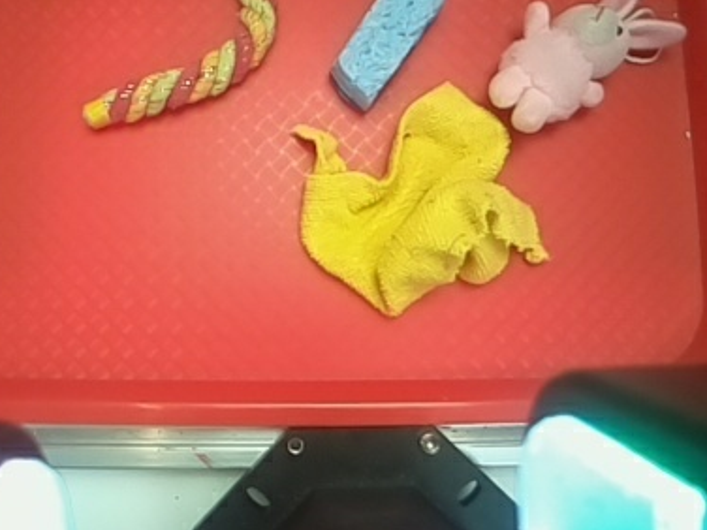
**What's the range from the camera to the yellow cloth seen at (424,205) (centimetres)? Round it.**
It's 26 centimetres away.

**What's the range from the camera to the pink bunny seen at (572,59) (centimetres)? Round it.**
It's 27 centimetres away.

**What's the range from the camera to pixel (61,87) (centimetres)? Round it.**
It's 28 centimetres away.

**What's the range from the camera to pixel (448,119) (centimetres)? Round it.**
It's 28 centimetres away.

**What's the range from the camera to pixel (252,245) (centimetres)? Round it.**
It's 29 centimetres away.

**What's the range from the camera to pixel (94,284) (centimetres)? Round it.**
It's 28 centimetres away.

